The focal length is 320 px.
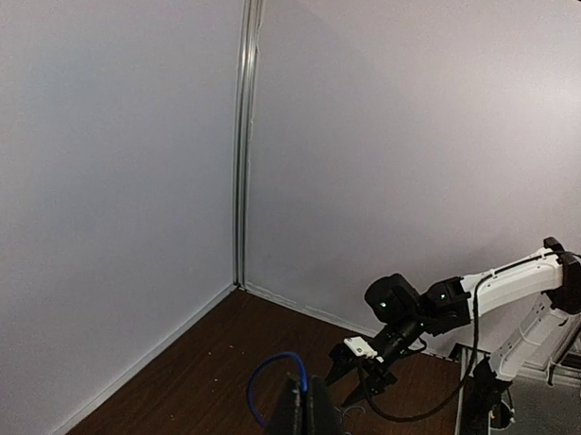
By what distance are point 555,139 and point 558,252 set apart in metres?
0.292

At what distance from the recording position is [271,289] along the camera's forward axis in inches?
39.19

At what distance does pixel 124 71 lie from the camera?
18.83 inches

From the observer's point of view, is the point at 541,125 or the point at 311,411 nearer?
the point at 311,411

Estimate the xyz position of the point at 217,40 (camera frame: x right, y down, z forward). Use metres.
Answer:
(-0.176, -0.424, 0.668)

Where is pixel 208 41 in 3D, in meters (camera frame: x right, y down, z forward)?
(-0.192, -0.408, 0.643)

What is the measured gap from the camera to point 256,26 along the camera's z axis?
28.96 inches

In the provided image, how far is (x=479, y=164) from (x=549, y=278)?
0.316 m

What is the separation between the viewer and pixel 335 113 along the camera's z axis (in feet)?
2.403

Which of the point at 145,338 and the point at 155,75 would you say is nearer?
the point at 155,75

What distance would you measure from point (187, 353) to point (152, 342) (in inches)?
3.73

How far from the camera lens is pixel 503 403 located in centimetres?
56.4

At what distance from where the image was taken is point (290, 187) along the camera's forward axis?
851 mm

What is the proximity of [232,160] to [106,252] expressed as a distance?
0.439 metres

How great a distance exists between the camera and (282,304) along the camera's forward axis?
36.66 inches

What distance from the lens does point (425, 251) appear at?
0.738 m

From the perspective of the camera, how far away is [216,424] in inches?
21.18

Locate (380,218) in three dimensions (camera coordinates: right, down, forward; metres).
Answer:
(0.222, 0.002, 0.765)

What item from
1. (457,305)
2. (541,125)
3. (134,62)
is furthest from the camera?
(541,125)

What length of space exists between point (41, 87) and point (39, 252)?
0.854 feet

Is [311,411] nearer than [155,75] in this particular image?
Yes

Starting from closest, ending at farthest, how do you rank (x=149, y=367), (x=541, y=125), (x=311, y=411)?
(x=311, y=411), (x=541, y=125), (x=149, y=367)

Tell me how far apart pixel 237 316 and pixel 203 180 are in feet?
1.265
